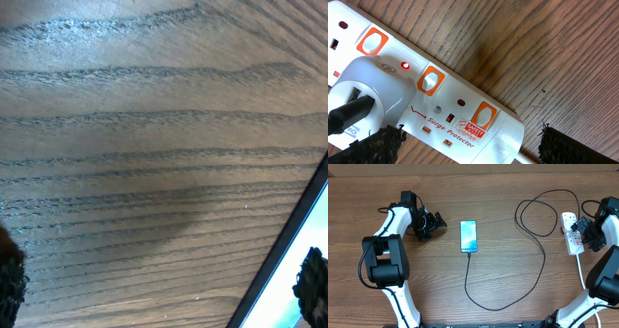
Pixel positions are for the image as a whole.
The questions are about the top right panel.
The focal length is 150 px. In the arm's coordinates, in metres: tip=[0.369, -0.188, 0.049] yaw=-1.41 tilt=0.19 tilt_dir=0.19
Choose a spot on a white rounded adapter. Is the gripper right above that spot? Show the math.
White rounded adapter: pixel (396, 88)
Going straight down, the gripper lands at: (472, 113)
Gap right in the picture: about -0.049 m
Gap up in the picture: about 0.029 m
Picture right, in the arm's axes = (cos(yaw), sin(yaw)) = (cos(-1.41), sin(-1.41)) = (0.160, -0.987)
Picture up, in the arm's axes = (-sin(yaw), cos(yaw)) = (0.987, 0.160)
Move = gap right * picture right + gap up * picture up = -0.049 * (0.160, -0.987) + 0.029 * (0.987, 0.160) = (0.021, 0.053) m
Target = tip + move = (0.369, -0.188) + (0.021, 0.053) = (0.390, -0.135) m
Length of the move = sqrt(0.021^2 + 0.053^2) = 0.057 m
Lined up (within 0.02 m)? 0.057 >= 0.02, so no
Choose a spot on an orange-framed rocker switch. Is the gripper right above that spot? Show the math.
Orange-framed rocker switch: pixel (431, 80)
Going straight down, the gripper lands at: (472, 113)
Gap right in the picture: about -0.034 m
Gap up in the picture: about 0.028 m
Picture right, in the arm's axes = (cos(yaw), sin(yaw)) = (cos(-1.41), sin(-1.41)) = (0.160, -0.987)
Picture up, in the arm's axes = (-sin(yaw), cos(yaw)) = (0.987, 0.160)
Move = gap right * picture right + gap up * picture up = -0.034 * (0.160, -0.987) + 0.028 * (0.987, 0.160) = (0.022, 0.038) m
Target = tip + move = (0.369, -0.188) + (0.022, 0.038) = (0.391, -0.150) m
Length of the move = sqrt(0.022^2 + 0.038^2) = 0.044 m
Lined up (within 0.02 m)? 0.044 >= 0.02, so no
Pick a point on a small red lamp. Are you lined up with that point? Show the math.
Small red lamp: pixel (405, 66)
Going straight down, the gripper lands at: (472, 113)
Gap right in the picture: about -0.053 m
Gap up in the picture: about 0.040 m
Picture right, in the arm's axes = (cos(yaw), sin(yaw)) = (cos(-1.41), sin(-1.41)) = (0.160, -0.987)
Picture up, in the arm's axes = (-sin(yaw), cos(yaw)) = (0.987, 0.160)
Move = gap right * picture right + gap up * picture up = -0.053 * (0.160, -0.987) + 0.040 * (0.987, 0.160) = (0.031, 0.059) m
Target = tip + move = (0.369, -0.188) + (0.031, 0.059) = (0.400, -0.129) m
Length of the move = sqrt(0.031^2 + 0.059^2) = 0.067 m
Lined up (within 0.02 m)? 0.067 >= 0.02, so no
